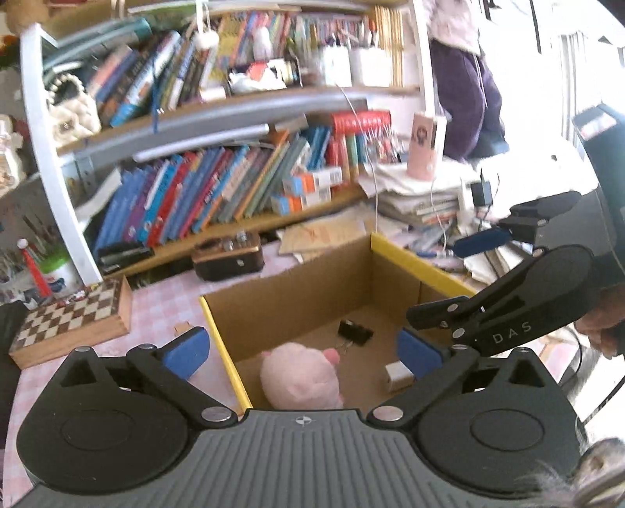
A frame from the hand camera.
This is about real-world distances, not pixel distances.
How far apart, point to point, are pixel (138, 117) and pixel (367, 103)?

Roughly 75.1 centimetres.

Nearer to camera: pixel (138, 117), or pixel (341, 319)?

It's pixel (341, 319).

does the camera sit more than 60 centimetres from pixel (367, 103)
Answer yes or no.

Yes

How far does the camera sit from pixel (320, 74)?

That's 53.8 centimetres.

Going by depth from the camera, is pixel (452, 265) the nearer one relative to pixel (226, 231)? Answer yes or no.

Yes

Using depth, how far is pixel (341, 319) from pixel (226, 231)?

The distance is about 35.7 centimetres.

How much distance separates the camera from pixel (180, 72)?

Estimated at 49.0 centimetres.

